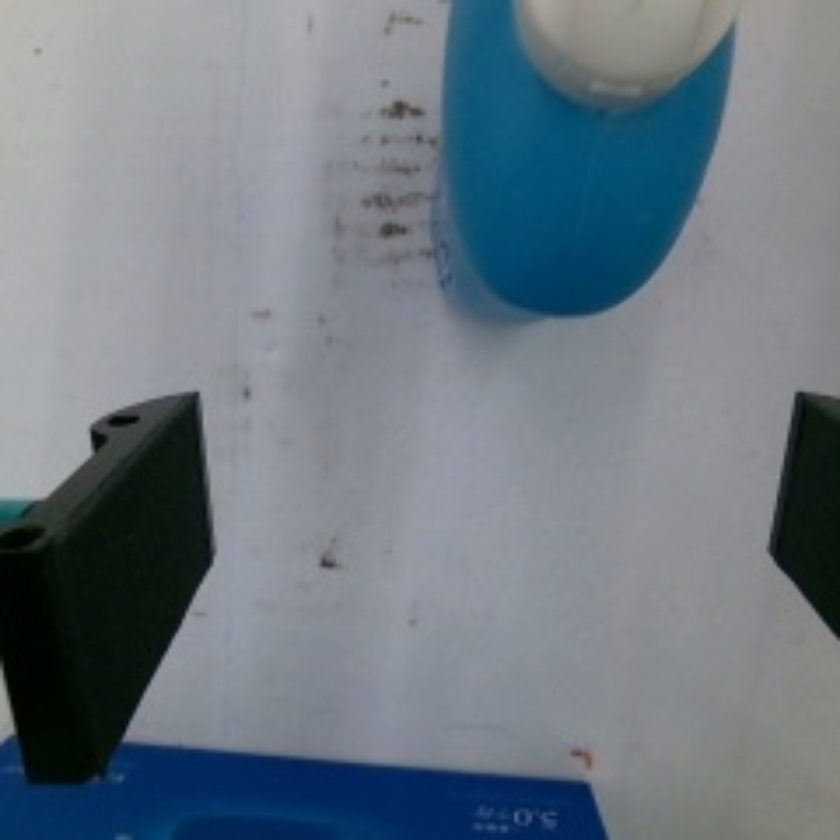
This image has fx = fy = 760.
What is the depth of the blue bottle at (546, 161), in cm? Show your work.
True span ≈ 4.8 cm
Edges: (442, 161), (705, 161)
Span in the image = 705 - 442 = 263 px
Depth = focal length · true span / span in the image = 760 · 4.8 / 263 = 13.9 cm
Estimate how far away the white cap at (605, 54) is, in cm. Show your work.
True span ≈ 2.6 cm
Edges: (530, 54), (708, 54)
Span in the image = 708 - 530 = 178 px
Depth = focal length · true span / span in the image = 760 · 2.6 / 178 = 11.1 cm
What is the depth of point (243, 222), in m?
0.30
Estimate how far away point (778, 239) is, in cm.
29.8
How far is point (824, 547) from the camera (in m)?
0.10
